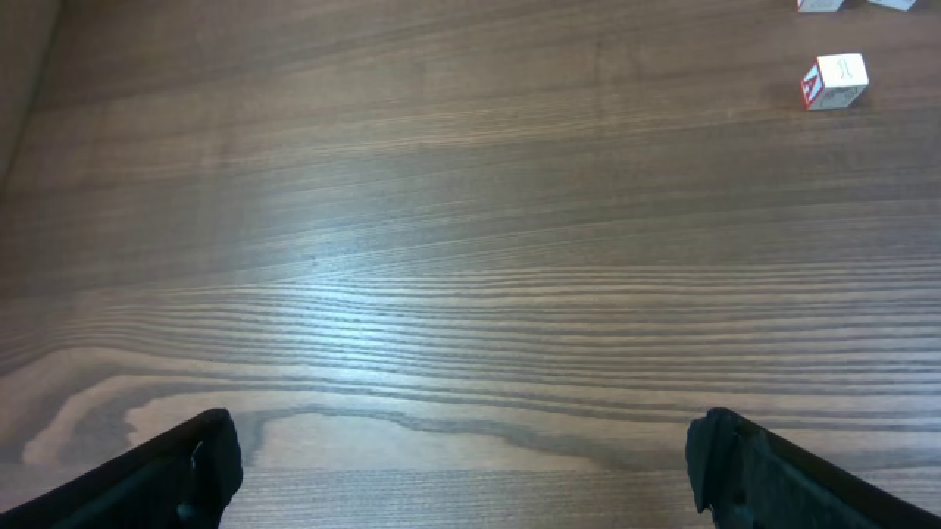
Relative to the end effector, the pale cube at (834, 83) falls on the right.
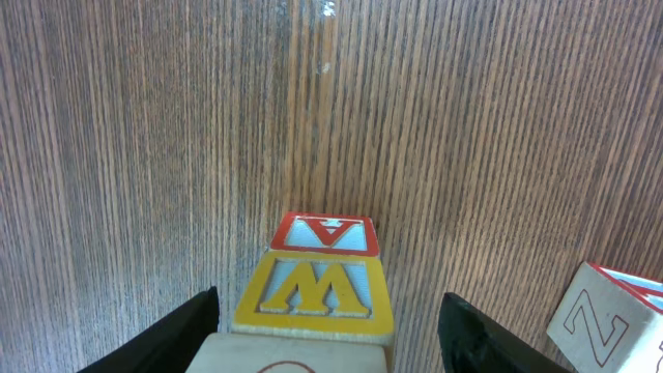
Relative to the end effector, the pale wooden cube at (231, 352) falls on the left.
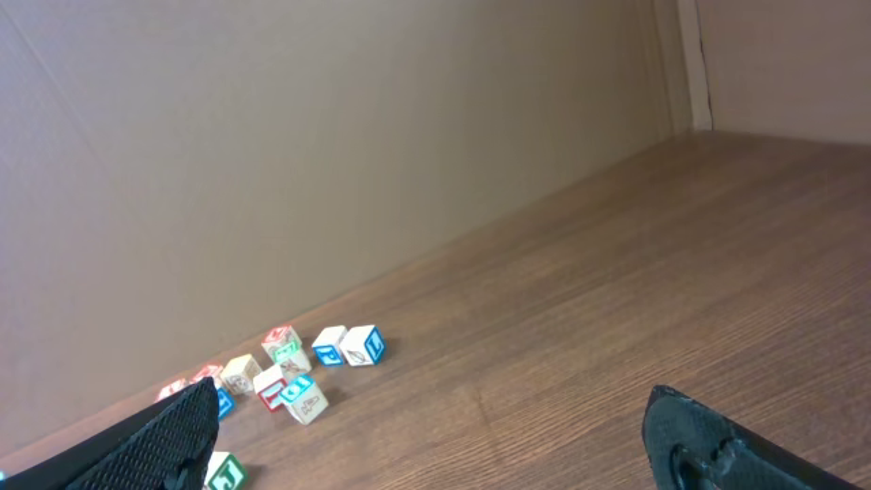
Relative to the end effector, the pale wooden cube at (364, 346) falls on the left.
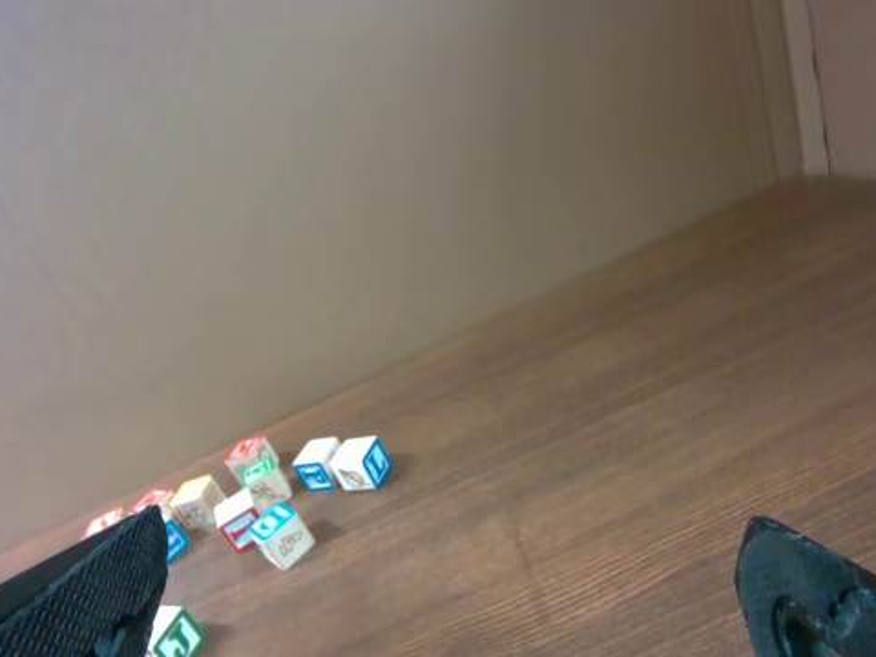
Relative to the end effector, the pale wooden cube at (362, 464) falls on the left.
